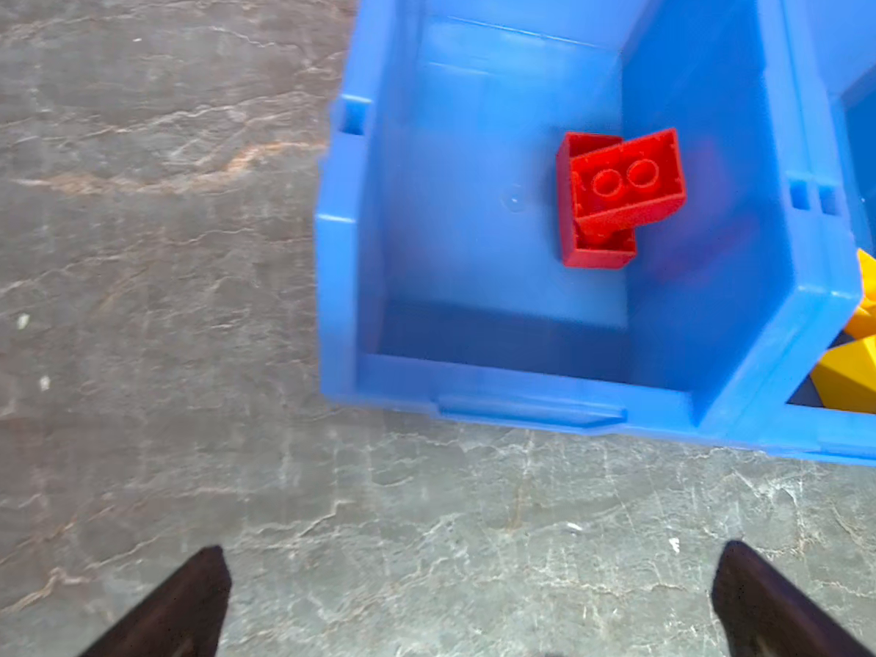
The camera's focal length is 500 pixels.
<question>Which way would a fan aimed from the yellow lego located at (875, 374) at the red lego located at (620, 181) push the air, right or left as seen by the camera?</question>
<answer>left</answer>
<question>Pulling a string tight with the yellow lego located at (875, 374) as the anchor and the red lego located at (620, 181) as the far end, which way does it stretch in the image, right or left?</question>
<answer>left</answer>
